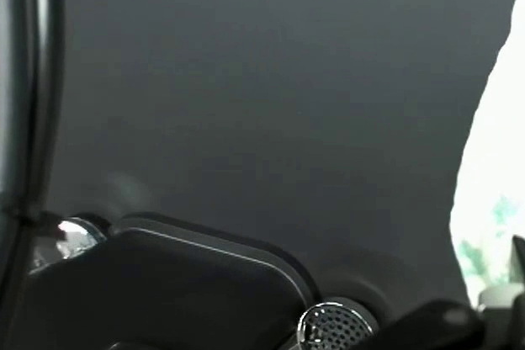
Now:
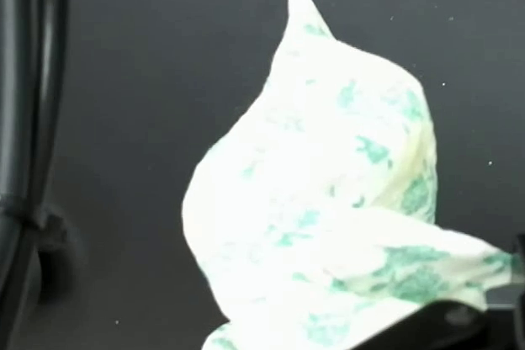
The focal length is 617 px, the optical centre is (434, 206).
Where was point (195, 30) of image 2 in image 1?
[444, 152]
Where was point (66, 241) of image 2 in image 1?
[387, 306]
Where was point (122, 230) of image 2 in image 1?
[424, 293]
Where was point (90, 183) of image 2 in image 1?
[394, 266]
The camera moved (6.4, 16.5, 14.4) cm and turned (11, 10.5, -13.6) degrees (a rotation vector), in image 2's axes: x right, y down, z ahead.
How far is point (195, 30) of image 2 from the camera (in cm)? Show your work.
Match in image 1: (444, 152)
Lens distortion: small
Without the rotation = (444, 152) rotated by (-11, -10.5, 13.6) degrees = (329, 260)
Parallax in y = 260 − 30 = 230 px
Pixels from centre = 260 − 206 = 54 px
Depth = (focal length × move down − pixels from centre × move ahead) / parallax = (617 × 16.5 − 54 × 14.4) / 230 = (10180.5 − 777.6) / 230 = 9402.9 / 230 = 40.9 cm
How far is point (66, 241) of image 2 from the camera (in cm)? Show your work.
Match in image 1: (387, 306)
Lens distortion: small
Without the rotation = (387, 306) rotated by (-11, -10.5, 13.6) degrees = (226, 409)
Parallax in y = 409 − 241 = 168 px
Pixels from centre = 409 − 206 = 203 px
Depth = (focal length × move down − pixels from centre × move ahead) / parallax = (617 × 16.5 − 203 × 14.4) / 168 = (10180.5 − 2923.2) / 168 = 7257.3 / 168 = 43.2 cm
